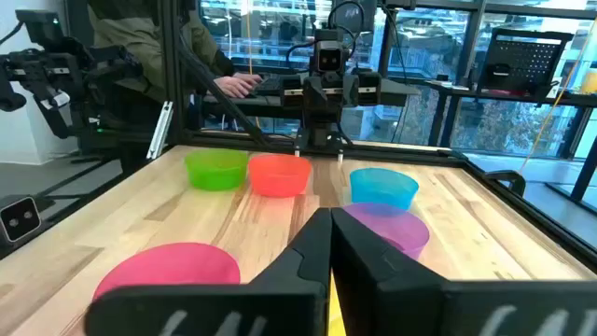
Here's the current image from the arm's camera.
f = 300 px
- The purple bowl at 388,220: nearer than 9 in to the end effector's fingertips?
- no
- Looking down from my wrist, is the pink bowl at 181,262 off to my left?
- yes
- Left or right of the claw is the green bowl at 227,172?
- left
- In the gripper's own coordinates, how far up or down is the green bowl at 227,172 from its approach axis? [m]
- down 0.136 m
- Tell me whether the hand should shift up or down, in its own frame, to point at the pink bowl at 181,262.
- down
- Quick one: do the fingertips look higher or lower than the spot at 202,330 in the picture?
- higher
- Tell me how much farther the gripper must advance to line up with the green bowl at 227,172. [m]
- 0.398 m
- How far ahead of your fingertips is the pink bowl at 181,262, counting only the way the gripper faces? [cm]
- 15.9 cm
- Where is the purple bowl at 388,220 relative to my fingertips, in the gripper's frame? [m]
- right 0.112 m; down 0.169 m; forward 0.289 m
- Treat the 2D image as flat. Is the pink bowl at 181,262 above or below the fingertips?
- below
